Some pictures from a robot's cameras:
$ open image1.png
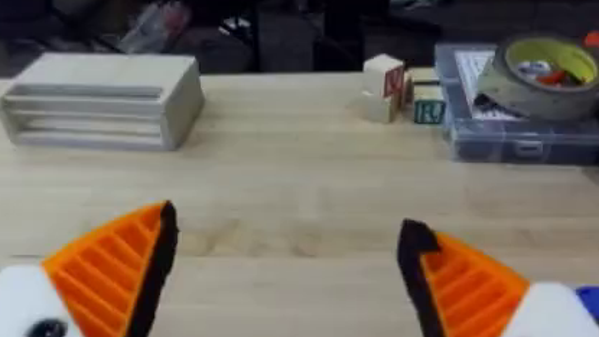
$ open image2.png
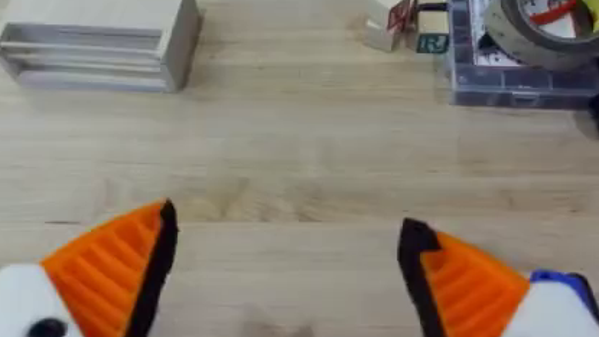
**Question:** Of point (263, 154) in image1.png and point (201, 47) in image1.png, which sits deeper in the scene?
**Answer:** point (201, 47) in image1.png

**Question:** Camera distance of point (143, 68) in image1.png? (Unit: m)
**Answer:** 0.57

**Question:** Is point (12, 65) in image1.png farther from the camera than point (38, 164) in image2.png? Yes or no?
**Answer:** yes

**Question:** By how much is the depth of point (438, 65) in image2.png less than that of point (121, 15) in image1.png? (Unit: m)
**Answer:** 2.34

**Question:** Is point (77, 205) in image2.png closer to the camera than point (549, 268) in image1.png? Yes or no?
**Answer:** no

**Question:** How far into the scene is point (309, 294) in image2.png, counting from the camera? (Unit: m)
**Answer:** 0.44

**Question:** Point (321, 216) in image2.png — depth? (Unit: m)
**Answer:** 0.47

